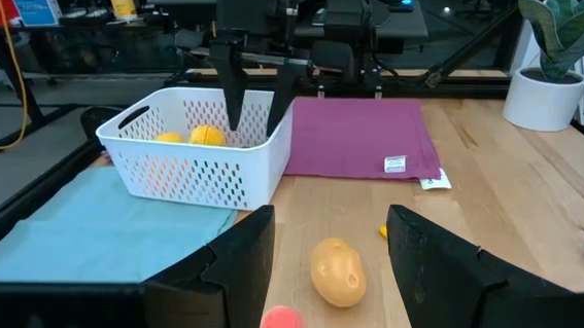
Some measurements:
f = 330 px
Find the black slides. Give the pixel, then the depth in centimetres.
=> not visible
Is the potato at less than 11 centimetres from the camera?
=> nope
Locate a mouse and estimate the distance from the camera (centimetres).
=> no mouse in view
